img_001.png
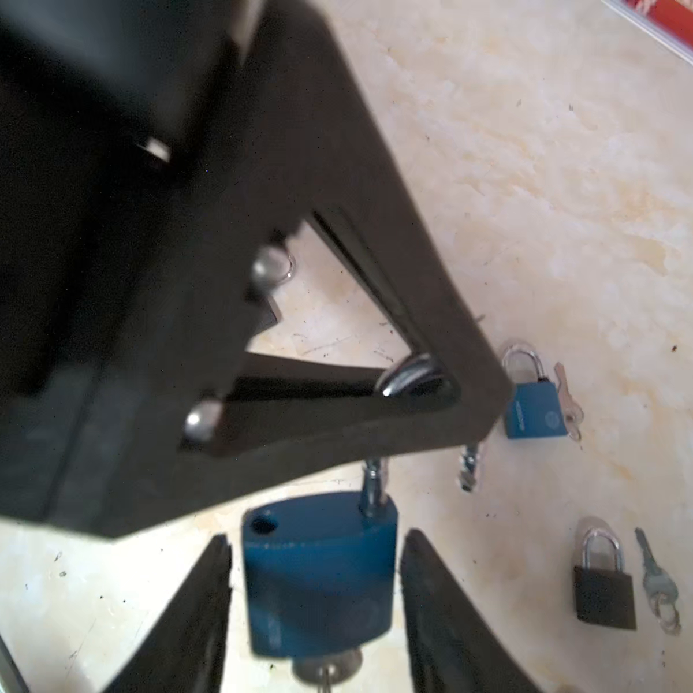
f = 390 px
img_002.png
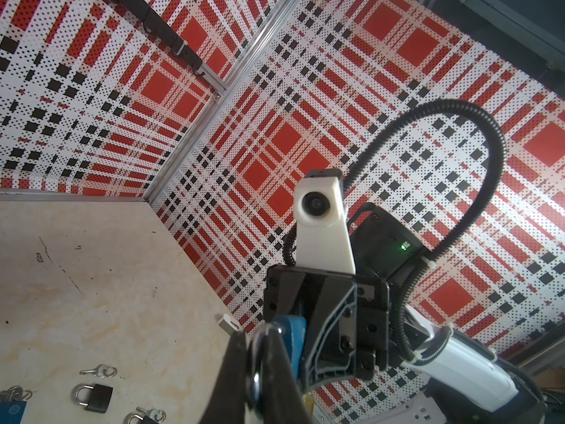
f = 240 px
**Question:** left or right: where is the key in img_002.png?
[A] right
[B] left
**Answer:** [B] left

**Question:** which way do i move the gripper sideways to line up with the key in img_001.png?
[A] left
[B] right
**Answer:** [B] right

